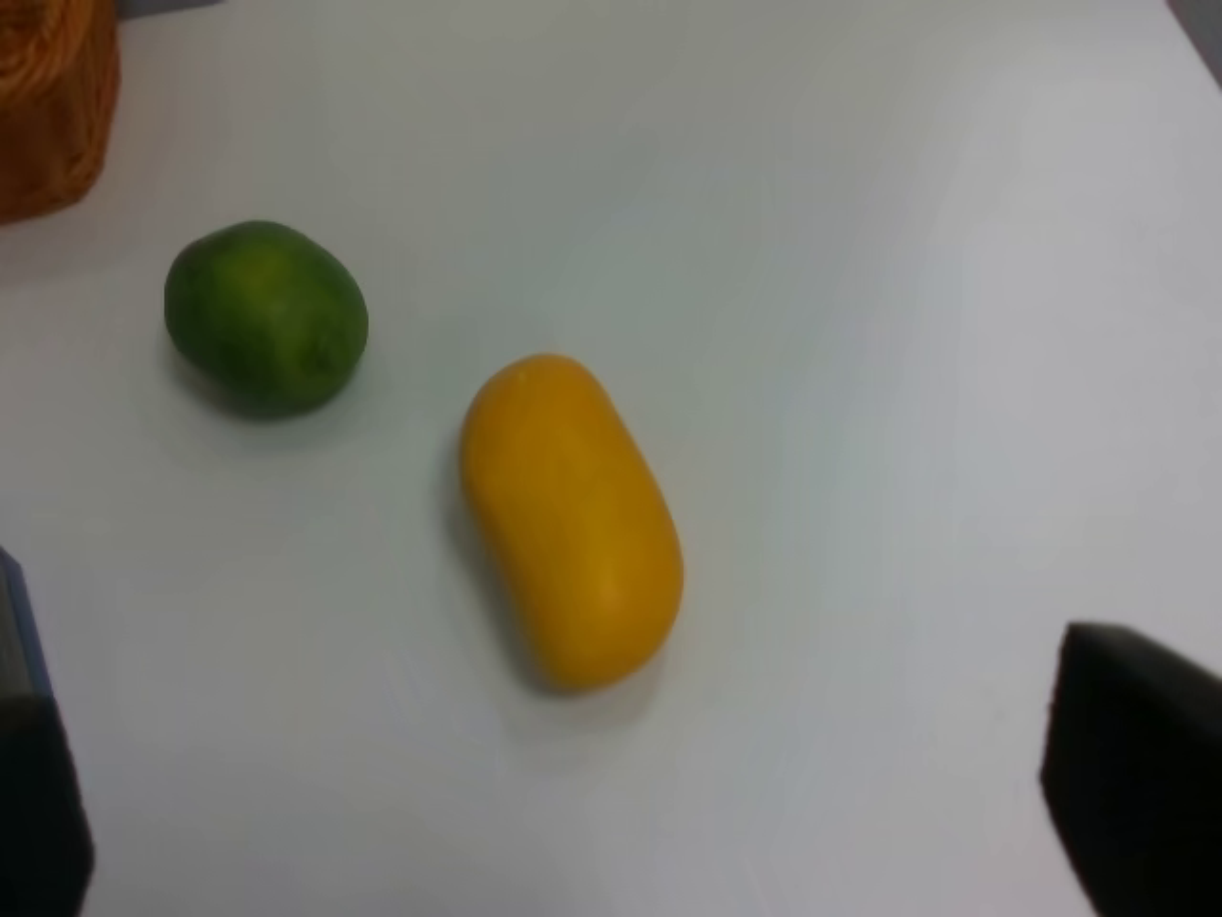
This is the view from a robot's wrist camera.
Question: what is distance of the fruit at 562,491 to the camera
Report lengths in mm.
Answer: 290 mm

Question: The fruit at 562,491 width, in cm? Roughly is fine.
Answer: 5 cm

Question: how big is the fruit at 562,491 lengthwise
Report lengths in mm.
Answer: 88 mm

